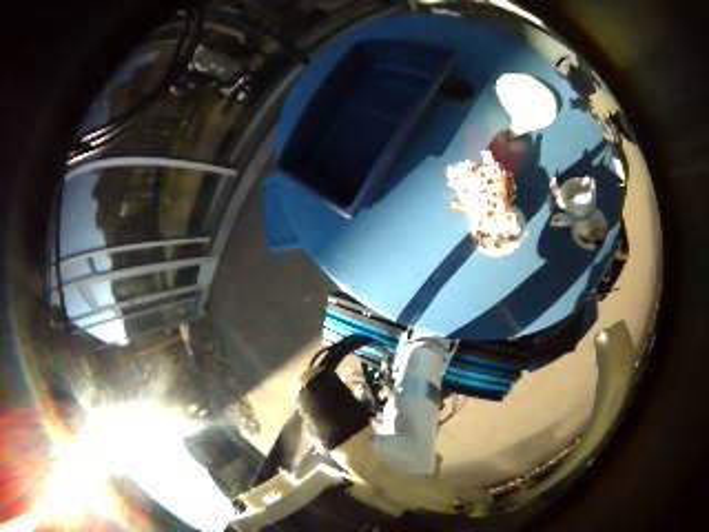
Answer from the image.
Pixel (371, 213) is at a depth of 34.6 cm.
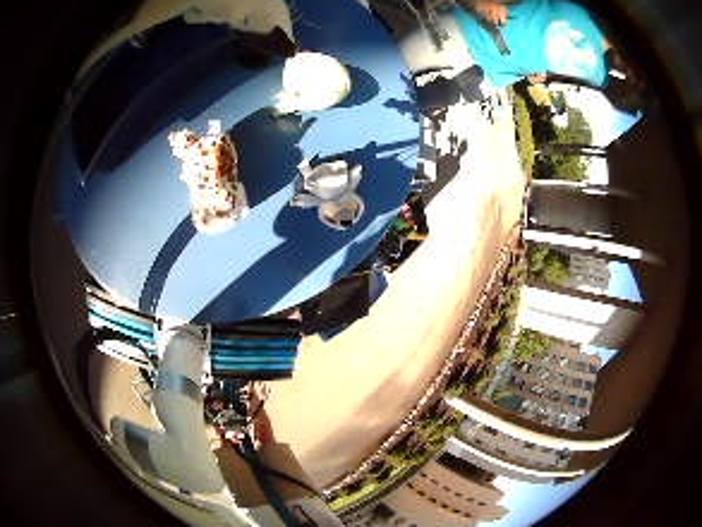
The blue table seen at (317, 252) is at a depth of 39.2 cm.
